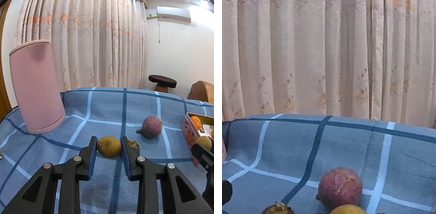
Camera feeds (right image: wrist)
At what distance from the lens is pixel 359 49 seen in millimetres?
1333

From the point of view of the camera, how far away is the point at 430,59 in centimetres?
193.1

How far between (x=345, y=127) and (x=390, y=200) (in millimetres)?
134

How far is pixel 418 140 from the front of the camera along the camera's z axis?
0.29 meters

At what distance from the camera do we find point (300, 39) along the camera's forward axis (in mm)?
1179

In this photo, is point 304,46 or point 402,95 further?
point 402,95

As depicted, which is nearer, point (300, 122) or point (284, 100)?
point (300, 122)

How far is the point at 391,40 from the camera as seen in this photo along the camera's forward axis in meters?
1.54

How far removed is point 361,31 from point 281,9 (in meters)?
0.50

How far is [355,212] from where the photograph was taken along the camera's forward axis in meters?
0.10

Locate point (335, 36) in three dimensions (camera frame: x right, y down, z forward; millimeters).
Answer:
(32, -422, 1268)

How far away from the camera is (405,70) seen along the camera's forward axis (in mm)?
1760

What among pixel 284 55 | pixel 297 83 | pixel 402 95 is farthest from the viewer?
pixel 402 95

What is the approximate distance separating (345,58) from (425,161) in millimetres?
1171

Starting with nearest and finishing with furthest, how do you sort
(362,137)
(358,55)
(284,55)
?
(362,137) → (284,55) → (358,55)

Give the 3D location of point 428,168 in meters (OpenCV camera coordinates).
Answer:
(0.132, 0.077, 0.263)

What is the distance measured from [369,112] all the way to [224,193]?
1422 mm

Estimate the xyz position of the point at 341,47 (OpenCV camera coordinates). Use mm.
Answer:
(70, -375, 1336)

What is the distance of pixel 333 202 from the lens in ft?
0.69

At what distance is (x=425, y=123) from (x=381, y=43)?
1072 mm

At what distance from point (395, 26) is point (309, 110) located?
933mm

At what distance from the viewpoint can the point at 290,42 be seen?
1.12 m
